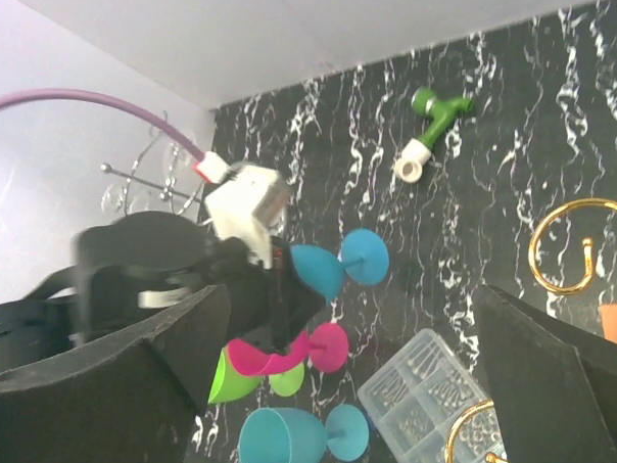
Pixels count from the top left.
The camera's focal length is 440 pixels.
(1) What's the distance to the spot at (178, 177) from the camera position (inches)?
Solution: 39 in
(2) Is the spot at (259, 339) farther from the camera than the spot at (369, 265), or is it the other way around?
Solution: the spot at (369, 265)
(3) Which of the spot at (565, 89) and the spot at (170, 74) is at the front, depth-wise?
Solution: the spot at (565, 89)
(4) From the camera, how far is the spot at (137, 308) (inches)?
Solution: 11 in
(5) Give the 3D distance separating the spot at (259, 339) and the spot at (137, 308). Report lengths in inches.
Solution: 5 in
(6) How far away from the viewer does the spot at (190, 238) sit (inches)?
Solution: 11 in
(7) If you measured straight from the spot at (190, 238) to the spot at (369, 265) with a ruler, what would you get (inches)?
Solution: 13 in
